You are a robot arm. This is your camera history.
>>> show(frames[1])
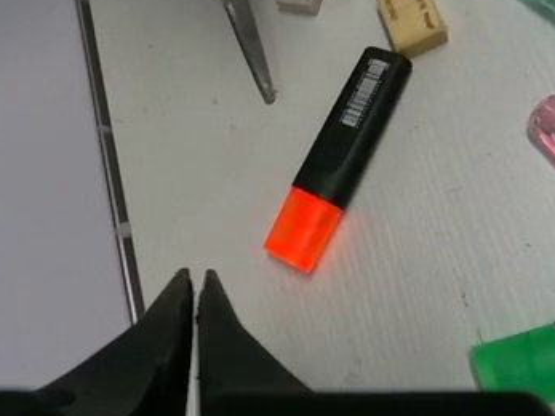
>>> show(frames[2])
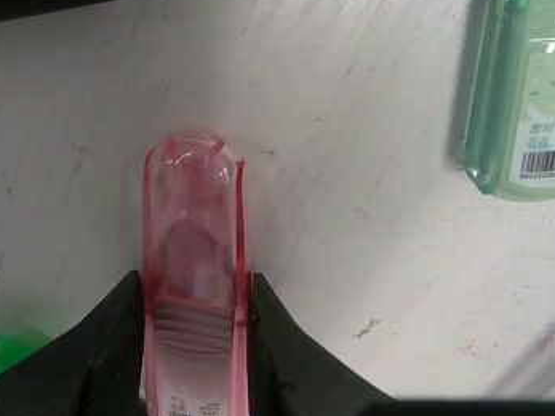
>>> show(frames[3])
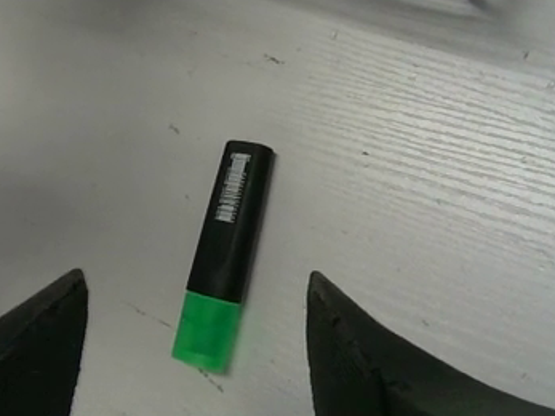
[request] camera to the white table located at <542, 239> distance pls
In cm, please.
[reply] 24.6
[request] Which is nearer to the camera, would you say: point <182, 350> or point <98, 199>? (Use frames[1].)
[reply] point <182, 350>
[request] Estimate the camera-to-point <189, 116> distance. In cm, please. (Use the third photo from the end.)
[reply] 33.8
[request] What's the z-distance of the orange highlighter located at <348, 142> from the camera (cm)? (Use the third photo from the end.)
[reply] 28.2
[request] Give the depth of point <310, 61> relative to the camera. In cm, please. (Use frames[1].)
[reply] 31.3
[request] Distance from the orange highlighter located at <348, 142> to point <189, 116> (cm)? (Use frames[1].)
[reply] 9.9
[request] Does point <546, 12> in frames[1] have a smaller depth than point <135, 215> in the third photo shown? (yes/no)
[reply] Yes.
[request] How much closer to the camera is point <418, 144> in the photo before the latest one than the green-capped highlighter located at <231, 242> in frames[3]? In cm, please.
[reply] 14.6
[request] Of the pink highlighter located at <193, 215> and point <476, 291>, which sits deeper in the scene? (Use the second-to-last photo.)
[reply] point <476, 291>
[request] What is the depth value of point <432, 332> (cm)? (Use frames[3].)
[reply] 25.6
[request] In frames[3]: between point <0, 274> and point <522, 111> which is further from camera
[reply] point <0, 274>
